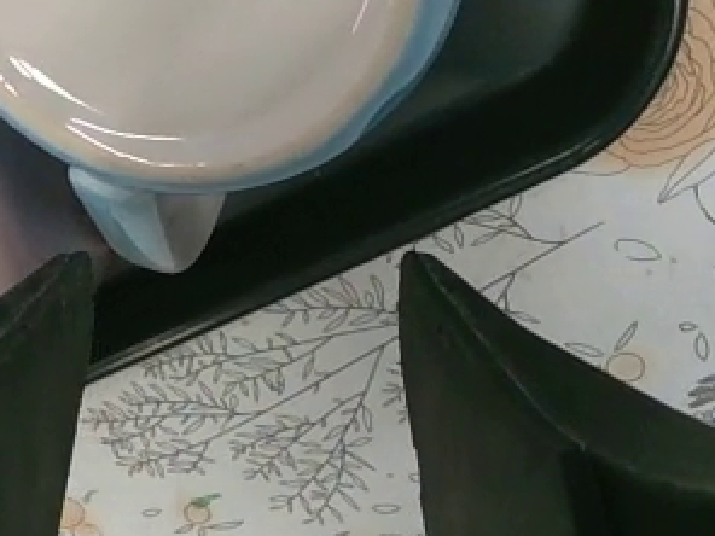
Estimate how far from the lens the spot at pixel x=211, y=254 is. Measure in inches. A rough figure will do. approx. 9 inches
What's the distance from my viewpoint to the spot at pixel x=121, y=467, in inches? A rough figure will do. approx. 11 inches
I want the one farther from the camera, the spot at pixel x=368, y=411 or the spot at pixel x=184, y=162. the spot at pixel x=368, y=411
Tell me if the spot at pixel x=351, y=213 is beyond 4.8 inches from the camera. yes
